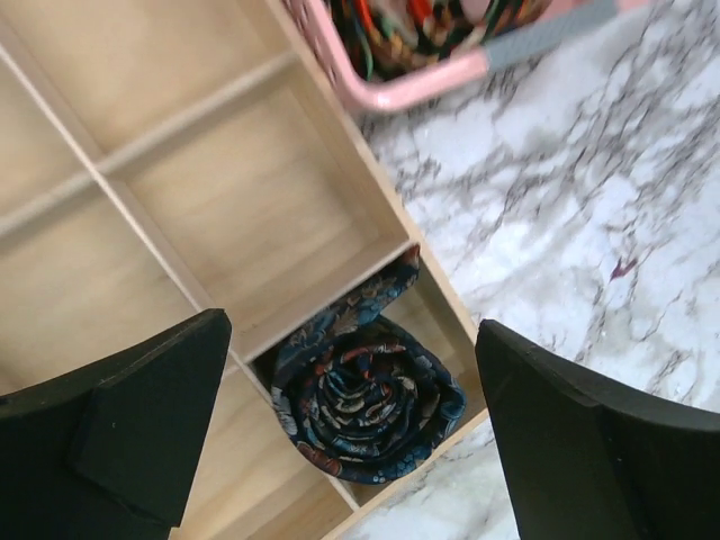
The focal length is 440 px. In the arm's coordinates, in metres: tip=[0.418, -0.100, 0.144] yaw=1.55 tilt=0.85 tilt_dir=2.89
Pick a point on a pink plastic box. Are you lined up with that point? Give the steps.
Pink plastic box: at (566, 19)
Spot straight below the gripper: (309, 302)
Offset right in the image ≈ 0.115 m
Offset up in the image ≈ 0.134 m
Image right, in the arm's axes = (cos(yaw), sin(yaw)) = (cos(1.55), sin(1.55)) = (0.021, 1.000)
Image up, in the arm's axes = (-sin(yaw), cos(yaw)) = (-1.000, 0.021)
Move = offset right × image right + offset up × image up = 0.115 × (0.021, 1.000) + 0.134 × (-1.000, 0.021) = (-0.132, 0.118) m
Target = tip + move = (0.418, -0.100) + (-0.132, 0.118) = (0.286, 0.018) m
Distance to move = √((-0.132)² + 0.118²) = 0.177 m
Lined up (within 0.02 m)? 0.177 ≥ 0.02, so no
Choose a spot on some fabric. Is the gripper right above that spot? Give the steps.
Fabric: at (366, 402)
Spot straight below the gripper: (309, 302)
Offset right in the image ≈ 0.030 m
Offset up in the image ≈ -0.056 m
Image right, in the arm's axes = (cos(yaw), sin(yaw)) = (cos(1.55), sin(1.55)) = (0.021, 1.000)
Image up, in the arm's axes = (-sin(yaw), cos(yaw)) = (-1.000, 0.021)
Move = offset right × image right + offset up × image up = 0.030 × (0.021, 1.000) + (-0.056) × (-1.000, 0.021) = (0.057, 0.029) m
Target = tip + move = (0.418, -0.100) + (0.057, 0.029) = (0.475, -0.071) m
Distance to move = √(0.057² + 0.029²) = 0.064 m
Lined up (within 0.02 m)? 0.064 ≥ 0.02, so no
